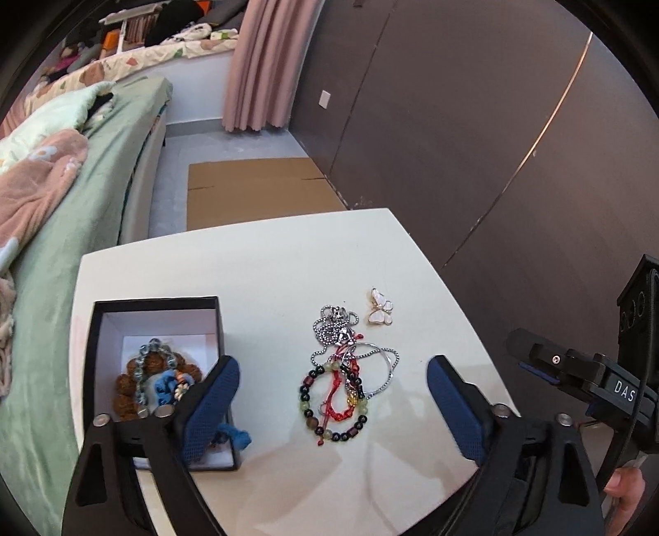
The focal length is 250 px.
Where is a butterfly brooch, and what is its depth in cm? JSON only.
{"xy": [383, 308], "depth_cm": 27.0}
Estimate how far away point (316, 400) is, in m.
0.199
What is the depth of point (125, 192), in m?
0.404
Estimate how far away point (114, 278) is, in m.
0.198
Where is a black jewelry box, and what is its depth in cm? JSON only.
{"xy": [188, 324], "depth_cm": 18.0}
